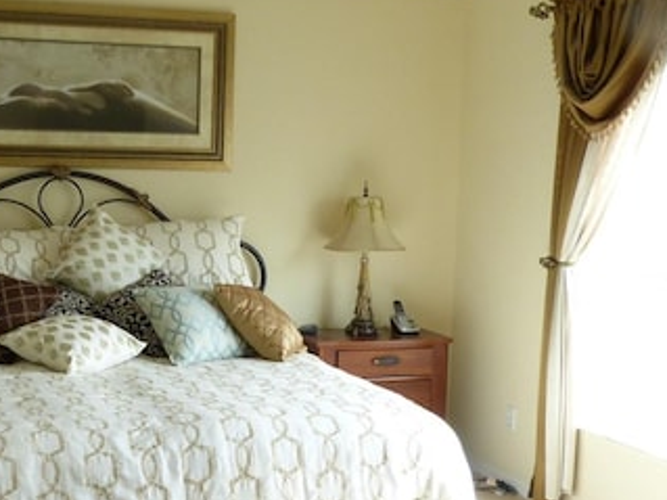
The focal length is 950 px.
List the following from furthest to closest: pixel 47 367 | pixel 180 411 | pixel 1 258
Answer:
1. pixel 1 258
2. pixel 47 367
3. pixel 180 411

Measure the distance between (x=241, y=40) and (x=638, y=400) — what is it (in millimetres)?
2369

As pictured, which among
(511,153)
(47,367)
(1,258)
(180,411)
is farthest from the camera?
(511,153)

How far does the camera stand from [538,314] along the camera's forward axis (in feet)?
14.1

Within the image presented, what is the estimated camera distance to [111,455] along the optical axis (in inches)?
94.5

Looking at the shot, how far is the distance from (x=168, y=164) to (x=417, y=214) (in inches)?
51.7

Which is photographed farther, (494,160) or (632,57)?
(494,160)

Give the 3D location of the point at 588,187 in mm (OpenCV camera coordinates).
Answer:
(986, -239, 3908)

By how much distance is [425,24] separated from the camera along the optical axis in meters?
4.90

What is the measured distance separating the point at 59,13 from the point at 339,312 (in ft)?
6.41

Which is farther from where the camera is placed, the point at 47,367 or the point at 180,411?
the point at 47,367

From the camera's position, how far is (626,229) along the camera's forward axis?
3912mm

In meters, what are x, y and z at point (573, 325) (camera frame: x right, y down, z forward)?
(0.97, 0.31, 4.03)

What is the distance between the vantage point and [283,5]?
462 centimetres

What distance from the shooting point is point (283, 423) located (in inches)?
104

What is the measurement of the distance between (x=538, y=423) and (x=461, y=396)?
2.72ft

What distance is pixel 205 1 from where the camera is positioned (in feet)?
14.7

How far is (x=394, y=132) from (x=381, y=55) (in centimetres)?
38

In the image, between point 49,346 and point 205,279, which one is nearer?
point 49,346

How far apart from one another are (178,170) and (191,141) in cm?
15

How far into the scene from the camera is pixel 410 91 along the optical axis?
4.89 metres

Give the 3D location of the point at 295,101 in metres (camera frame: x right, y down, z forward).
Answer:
(-0.19, -0.72, 4.66)

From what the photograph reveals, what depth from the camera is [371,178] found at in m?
4.82
